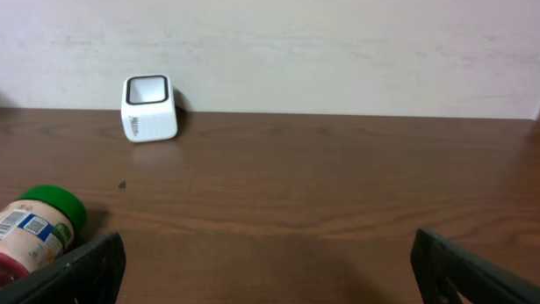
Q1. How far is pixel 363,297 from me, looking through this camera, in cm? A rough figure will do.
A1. about 25 cm

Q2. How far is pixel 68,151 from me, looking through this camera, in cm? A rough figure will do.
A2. about 46 cm

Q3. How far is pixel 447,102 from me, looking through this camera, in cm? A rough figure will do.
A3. about 58 cm

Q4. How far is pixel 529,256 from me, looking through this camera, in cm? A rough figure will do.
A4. about 30 cm

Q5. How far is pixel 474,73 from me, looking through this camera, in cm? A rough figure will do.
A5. about 55 cm

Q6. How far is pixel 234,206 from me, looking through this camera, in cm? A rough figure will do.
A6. about 36 cm

